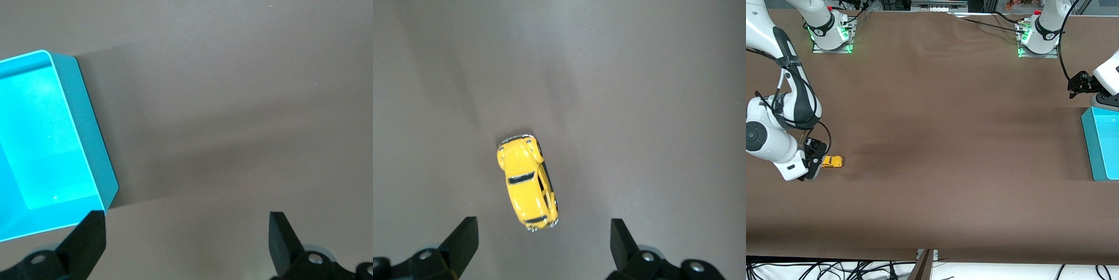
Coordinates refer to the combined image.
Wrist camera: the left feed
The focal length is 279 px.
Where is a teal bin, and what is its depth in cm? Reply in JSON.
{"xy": [90, 129], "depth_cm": 53.7}
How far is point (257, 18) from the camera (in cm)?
52.9
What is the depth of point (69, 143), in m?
0.592
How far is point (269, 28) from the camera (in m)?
0.532
